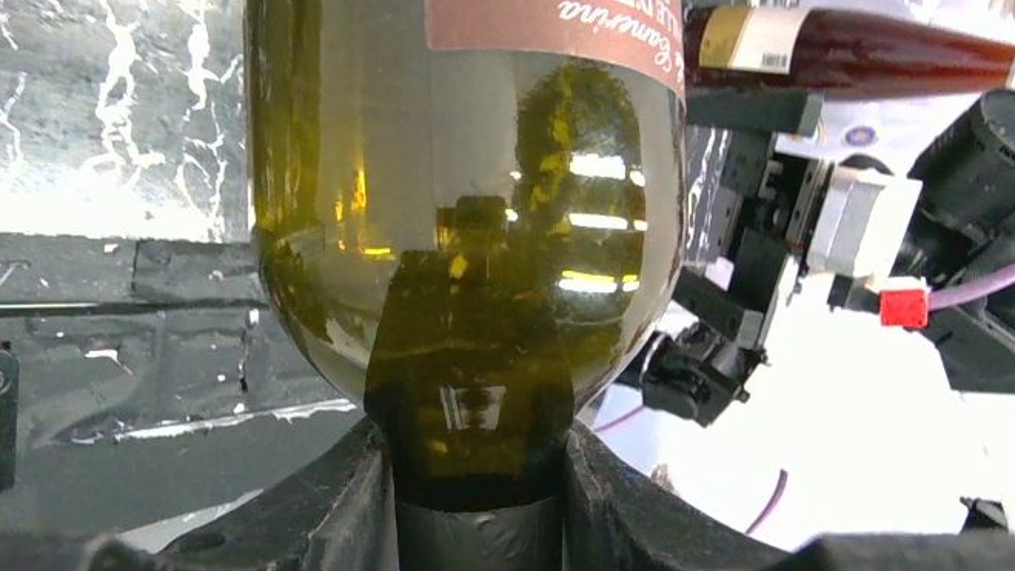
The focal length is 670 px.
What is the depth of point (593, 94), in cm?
9.3
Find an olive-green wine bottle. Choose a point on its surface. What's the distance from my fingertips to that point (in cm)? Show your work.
Where the fingertips would meet: at (474, 409), depth ~ 14.9 cm
Olive-green wine bottle: at (467, 77), depth ~ 8.8 cm
Forward = object depth - fingertip depth = 8.8 - 14.9 = -6.1 cm
Right of the fingertips ~ 0.0 cm
Down from the fingertips ~ -5.1 cm
Distance = sqrt(forward**2 + right**2 + down**2) = sqrt((-6.1)**2 + 0.0**2 + (-5.1)**2) = 8.0 cm
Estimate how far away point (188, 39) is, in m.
0.293
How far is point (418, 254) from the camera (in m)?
0.092
